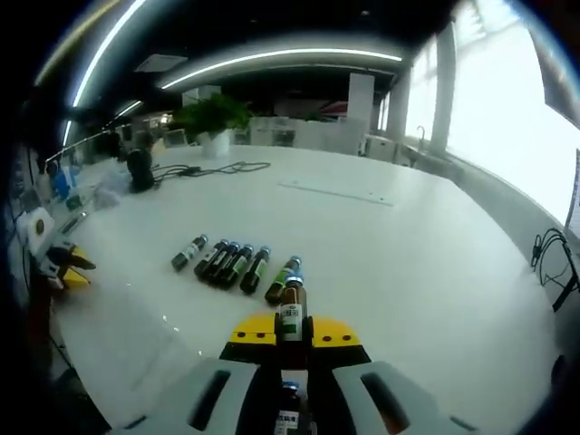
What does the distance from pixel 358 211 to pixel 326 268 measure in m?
0.190

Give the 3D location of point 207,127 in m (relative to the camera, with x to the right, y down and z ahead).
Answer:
(-0.411, -0.423, 0.695)

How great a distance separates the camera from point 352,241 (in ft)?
0.976

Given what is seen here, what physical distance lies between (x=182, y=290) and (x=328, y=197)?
1.182ft

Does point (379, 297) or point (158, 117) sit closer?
point (379, 297)

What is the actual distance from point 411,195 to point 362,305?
0.458 metres

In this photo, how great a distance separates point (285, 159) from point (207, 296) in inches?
27.63

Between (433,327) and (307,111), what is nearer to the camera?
(433,327)

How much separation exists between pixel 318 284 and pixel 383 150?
278.3 centimetres

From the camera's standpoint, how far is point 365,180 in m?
0.586

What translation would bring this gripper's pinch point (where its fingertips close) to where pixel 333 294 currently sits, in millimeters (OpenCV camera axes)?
(26, 26, 79)

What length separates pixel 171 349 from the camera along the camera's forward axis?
123 millimetres

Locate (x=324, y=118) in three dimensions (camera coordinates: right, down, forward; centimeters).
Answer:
(63.7, -273.7, 443.2)

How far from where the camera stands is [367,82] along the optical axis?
373.2 centimetres

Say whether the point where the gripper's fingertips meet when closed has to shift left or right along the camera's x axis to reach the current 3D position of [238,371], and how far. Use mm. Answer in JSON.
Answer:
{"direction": "left", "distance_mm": 34}

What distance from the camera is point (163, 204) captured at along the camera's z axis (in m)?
0.381

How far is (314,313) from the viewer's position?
7.21 inches

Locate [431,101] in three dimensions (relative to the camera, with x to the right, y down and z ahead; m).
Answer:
(1.861, -1.721, 1.823)

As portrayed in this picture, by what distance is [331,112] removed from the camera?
14.265 ft

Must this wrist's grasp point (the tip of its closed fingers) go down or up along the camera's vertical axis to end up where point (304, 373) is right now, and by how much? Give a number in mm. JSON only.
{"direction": "down", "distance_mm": 71}

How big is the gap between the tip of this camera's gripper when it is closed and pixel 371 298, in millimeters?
106

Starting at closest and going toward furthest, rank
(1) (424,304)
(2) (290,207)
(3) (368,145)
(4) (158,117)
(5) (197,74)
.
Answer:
1. (1) (424,304)
2. (2) (290,207)
3. (3) (368,145)
4. (5) (197,74)
5. (4) (158,117)

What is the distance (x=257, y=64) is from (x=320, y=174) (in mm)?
4781

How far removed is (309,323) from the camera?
9.6cm

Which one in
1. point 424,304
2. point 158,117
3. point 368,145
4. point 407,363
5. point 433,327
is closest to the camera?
point 407,363

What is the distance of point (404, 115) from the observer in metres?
3.030

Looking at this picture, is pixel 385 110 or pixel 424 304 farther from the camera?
pixel 385 110
